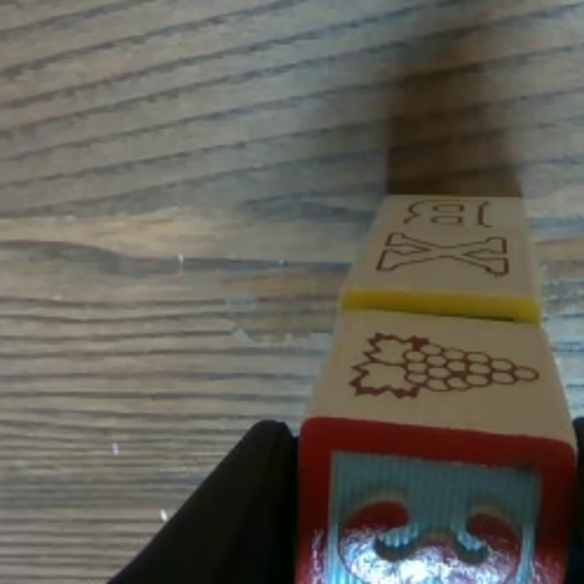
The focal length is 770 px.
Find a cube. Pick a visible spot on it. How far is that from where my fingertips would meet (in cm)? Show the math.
Where the fingertips would meet: at (398, 466), depth ≈ 9.5 cm
Cube: at (437, 439), depth ≈ 7.9 cm
Ahead = object depth - fingertip depth = 7.9 - 9.5 = -1.6 cm
Right of the fingertips ≈ 0.4 cm
Down from the fingertips ≈ -0.9 cm
Total distance = √(ahead² + right² + down²) = √((-1.6)² + 0.4² + (-0.9)²) = 1.9 cm
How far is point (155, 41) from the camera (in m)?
0.17
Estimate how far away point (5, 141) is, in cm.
17.7
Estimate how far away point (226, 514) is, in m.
0.07
